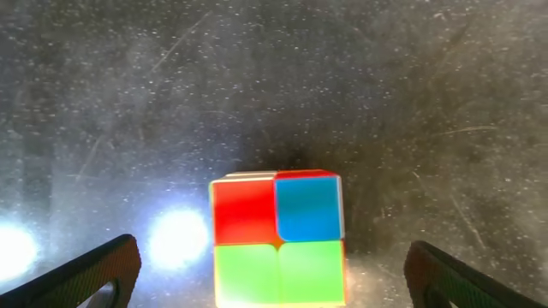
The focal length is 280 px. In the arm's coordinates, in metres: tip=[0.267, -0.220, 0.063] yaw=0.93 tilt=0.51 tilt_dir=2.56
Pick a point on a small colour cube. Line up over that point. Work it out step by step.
Small colour cube: pixel (278, 237)
Where the gripper would land: (274, 238)
Error right in the picture ~ 0.001 m
Error up in the picture ~ 0.000 m
Picture right, in the arm's axes = (cos(yaw), sin(yaw)) = (cos(0.93), sin(0.93)) = (0.598, 0.802)
Picture up, in the arm's axes = (-sin(yaw), cos(yaw)) = (-0.802, 0.598)
Move = error right * picture right + error up * picture up = 0.001 * (0.598, 0.802) + 0.000 * (-0.802, 0.598) = (0.001, 0.001) m
Target = tip + move = (0.267, -0.220) + (0.001, 0.001) = (0.268, -0.219) m
Distance to move = sqrt(0.001**2 + 0.001**2) = 0.001 m
Lined up already (within 0.02 m)? 0.001 < 0.02, so yes
